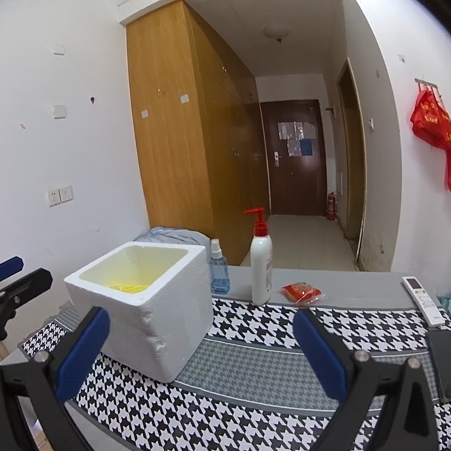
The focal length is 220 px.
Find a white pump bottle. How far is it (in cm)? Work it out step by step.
Pixel: (262, 267)
Edge pixels: (249, 257), (272, 255)
Size in the image = sqrt((272 - 249)^2 + (257 - 255)^2) = 23 px
Actual size ≈ 4.6 cm
Distance = focal length * actual size / size in the image = 220 * 4.6 / 23 = 44.0 cm
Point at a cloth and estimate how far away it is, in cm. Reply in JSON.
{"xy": [254, 396], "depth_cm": 24.9}
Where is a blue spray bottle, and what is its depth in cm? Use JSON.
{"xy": [219, 270], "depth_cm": 50.1}
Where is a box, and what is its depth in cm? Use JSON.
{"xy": [150, 306], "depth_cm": 24.1}
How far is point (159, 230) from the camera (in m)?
1.760
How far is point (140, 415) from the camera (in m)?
0.234
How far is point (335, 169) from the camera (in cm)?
305.7
